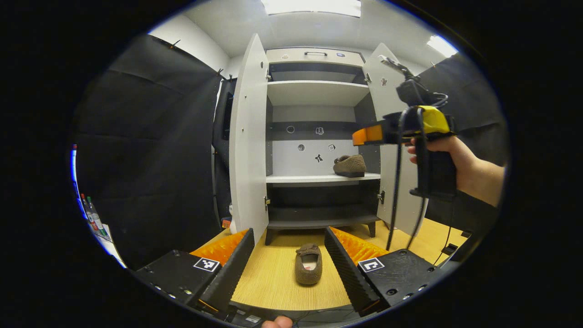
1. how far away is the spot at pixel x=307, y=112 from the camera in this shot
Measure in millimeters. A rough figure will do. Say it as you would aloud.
Seven hundred sixty-eight millimetres.
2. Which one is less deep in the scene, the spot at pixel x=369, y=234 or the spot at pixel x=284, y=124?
The spot at pixel x=369, y=234.
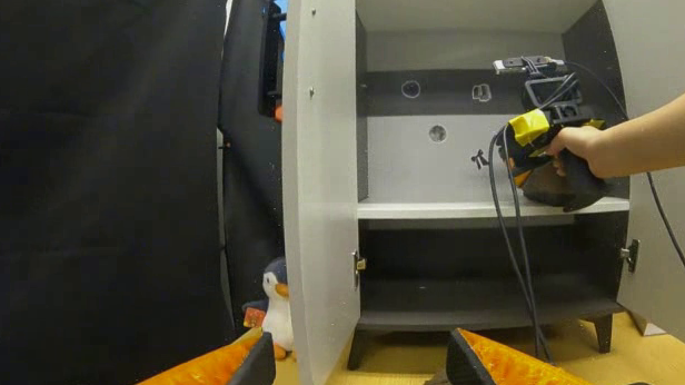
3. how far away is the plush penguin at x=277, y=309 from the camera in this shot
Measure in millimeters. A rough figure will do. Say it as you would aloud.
Six hundred twenty-nine millimetres.
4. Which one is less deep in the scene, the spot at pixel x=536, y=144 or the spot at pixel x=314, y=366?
The spot at pixel x=314, y=366.
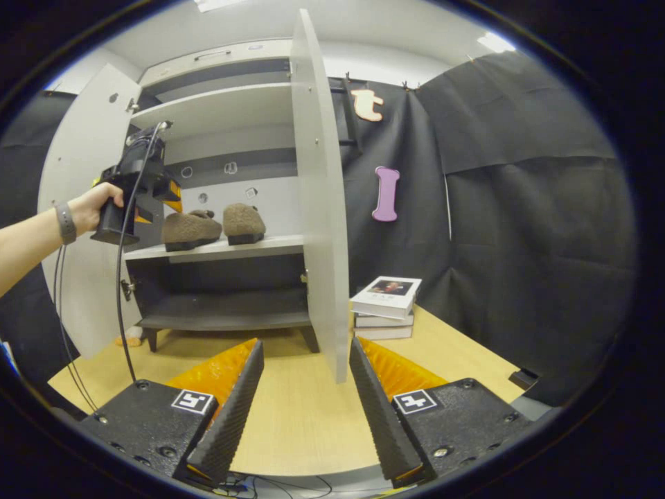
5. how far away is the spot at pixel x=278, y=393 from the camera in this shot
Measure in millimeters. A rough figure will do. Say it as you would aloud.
Three hundred thirty-eight millimetres.
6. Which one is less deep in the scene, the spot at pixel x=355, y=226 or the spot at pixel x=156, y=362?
The spot at pixel x=156, y=362.
